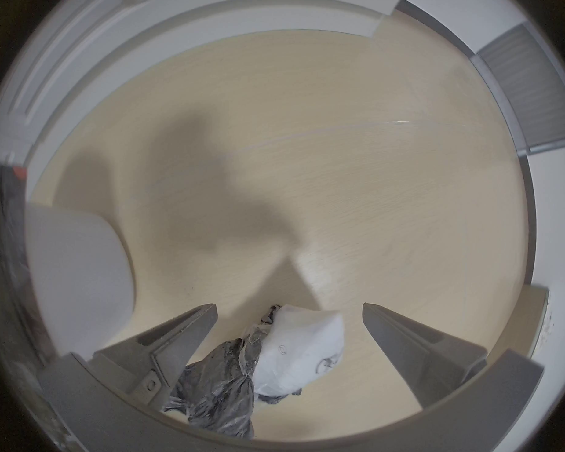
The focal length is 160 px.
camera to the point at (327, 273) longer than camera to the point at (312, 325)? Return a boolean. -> true
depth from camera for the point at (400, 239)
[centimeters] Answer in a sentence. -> Judging by eye, the point at (400, 239) is 18.9 cm from the camera.
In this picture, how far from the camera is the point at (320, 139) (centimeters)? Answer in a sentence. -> Measured from the camera, the point at (320, 139) is 18.0 cm away.
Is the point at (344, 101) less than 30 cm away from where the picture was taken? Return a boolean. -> true
